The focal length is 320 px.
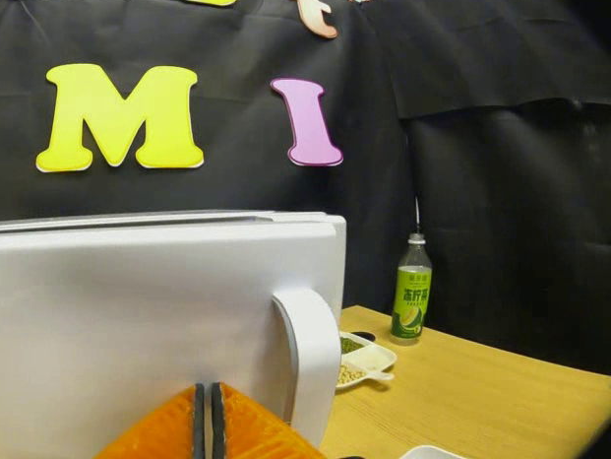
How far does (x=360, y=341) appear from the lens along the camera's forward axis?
0.475m

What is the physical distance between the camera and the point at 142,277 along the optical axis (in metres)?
0.109

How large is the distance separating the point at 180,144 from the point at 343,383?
0.561 meters

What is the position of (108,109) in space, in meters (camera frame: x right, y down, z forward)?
(-0.360, -0.279, 0.484)

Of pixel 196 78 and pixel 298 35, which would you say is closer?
pixel 196 78

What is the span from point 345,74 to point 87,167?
75.5 centimetres

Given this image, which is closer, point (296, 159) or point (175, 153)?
point (175, 153)

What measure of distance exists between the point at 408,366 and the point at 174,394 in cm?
38.3

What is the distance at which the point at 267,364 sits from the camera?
139 mm

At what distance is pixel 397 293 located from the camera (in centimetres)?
49.3

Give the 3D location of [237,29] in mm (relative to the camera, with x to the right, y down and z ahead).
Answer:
(-129, -613, 673)

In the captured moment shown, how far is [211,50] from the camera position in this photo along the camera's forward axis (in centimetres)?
62.9

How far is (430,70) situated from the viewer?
0.868 meters

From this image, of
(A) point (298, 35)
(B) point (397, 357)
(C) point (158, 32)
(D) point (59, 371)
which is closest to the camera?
(D) point (59, 371)

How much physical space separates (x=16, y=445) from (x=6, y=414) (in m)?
0.031

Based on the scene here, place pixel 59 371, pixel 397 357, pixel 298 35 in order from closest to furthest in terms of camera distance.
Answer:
pixel 59 371, pixel 397 357, pixel 298 35

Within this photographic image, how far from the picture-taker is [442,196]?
2.941 ft

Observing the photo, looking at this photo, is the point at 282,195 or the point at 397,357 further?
the point at 282,195

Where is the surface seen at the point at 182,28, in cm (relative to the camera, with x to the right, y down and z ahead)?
(-24.6, -56.8, 57.8)

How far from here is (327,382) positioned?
12.1cm

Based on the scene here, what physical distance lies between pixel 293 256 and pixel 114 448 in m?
0.115

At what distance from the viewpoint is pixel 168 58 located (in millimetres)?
563

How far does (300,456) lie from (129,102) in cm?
66.7
